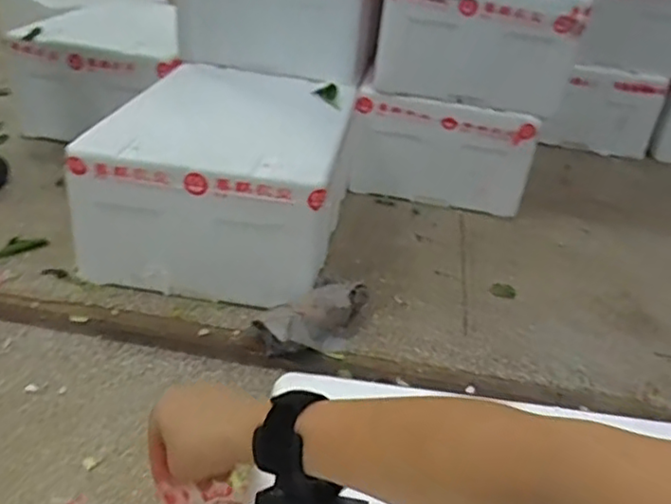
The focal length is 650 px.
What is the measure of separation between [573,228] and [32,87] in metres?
1.438

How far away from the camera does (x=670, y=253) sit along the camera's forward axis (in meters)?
1.472

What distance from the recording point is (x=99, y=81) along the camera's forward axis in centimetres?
161.4

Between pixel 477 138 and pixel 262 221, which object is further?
pixel 477 138

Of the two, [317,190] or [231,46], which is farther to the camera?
[231,46]

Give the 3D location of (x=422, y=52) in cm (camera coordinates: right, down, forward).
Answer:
(20.8, -47.8, 155.8)

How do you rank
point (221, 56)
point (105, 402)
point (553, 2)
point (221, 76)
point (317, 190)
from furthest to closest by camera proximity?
1. point (221, 56)
2. point (221, 76)
3. point (553, 2)
4. point (317, 190)
5. point (105, 402)

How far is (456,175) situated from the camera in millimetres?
1599

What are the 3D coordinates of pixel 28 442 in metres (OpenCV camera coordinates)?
(-0.401, 0.250, 0.851)

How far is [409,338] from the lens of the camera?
1143mm

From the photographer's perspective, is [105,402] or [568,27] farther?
[568,27]

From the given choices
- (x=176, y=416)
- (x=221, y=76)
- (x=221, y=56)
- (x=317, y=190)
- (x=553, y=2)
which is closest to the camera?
(x=176, y=416)

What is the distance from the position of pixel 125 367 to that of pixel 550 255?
0.939 metres

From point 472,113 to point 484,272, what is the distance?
0.372 m

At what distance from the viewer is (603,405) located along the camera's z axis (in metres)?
1.039

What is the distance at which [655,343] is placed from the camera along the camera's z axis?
118.4 centimetres

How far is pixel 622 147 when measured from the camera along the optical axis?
201.2cm

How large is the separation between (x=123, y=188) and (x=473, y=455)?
874mm

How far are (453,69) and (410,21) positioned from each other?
188 millimetres

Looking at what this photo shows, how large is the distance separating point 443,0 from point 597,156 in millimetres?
865

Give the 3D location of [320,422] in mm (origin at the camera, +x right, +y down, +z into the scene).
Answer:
(-9, 102, 388)

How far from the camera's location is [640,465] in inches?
11.13

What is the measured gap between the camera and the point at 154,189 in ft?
3.468
